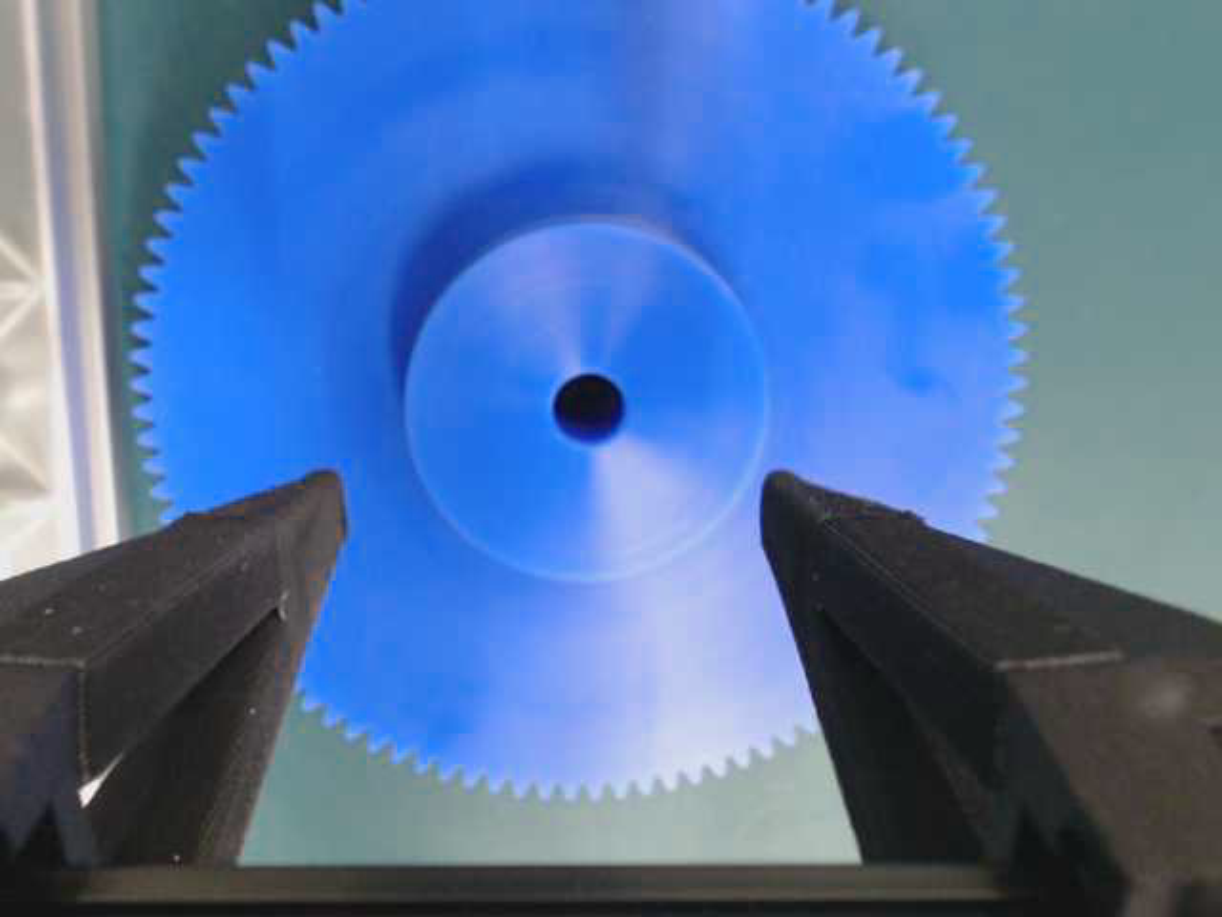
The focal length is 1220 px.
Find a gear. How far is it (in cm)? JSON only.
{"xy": [575, 402], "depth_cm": 20.5}
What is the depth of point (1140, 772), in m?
0.088
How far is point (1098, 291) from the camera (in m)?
0.219
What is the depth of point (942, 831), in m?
0.123
